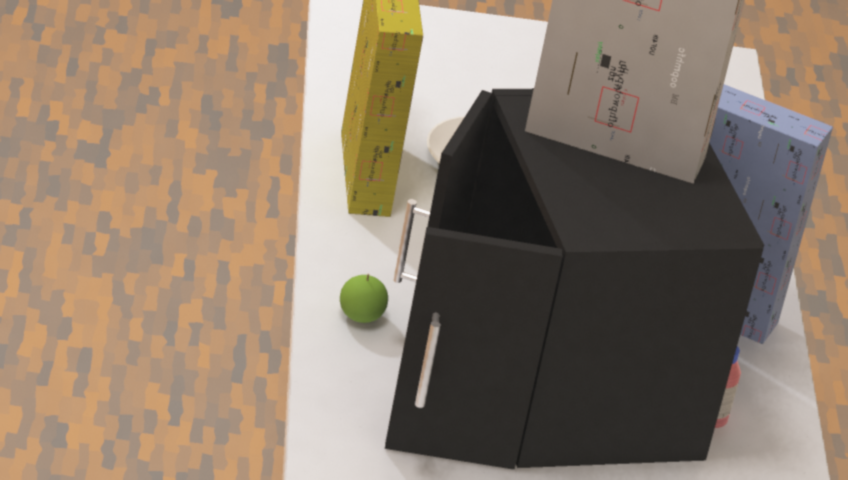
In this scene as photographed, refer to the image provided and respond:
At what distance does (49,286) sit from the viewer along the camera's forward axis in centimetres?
522.6

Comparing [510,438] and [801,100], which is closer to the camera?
[510,438]

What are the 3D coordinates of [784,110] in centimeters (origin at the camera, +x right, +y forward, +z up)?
(44.4, 374.7, 15.9)

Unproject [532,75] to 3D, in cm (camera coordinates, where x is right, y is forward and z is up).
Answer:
(15.3, 430.5, 23.3)

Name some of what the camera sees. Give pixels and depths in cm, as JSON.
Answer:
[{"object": "box", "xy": [379, 102], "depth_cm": 386.1}]

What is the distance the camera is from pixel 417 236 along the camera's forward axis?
394.4cm

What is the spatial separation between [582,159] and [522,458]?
359 mm

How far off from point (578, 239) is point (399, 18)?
525 millimetres

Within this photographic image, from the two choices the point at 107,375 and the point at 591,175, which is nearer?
the point at 591,175

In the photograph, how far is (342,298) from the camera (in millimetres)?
3755

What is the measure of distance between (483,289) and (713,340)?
297mm

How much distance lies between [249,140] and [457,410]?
2.205 m

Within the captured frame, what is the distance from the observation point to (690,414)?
11.836ft

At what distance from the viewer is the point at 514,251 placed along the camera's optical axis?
11.171ft

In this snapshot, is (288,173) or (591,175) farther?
(288,173)

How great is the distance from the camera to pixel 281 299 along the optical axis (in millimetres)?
5298

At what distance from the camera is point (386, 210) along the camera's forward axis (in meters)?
3.962

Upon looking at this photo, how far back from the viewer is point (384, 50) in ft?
12.517
